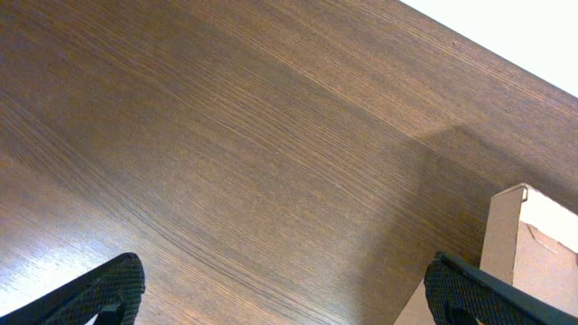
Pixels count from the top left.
The box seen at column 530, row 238 is positioned to the gripper's right.
For the fingertips to be even with the box, the arm must advance 18 centimeters.
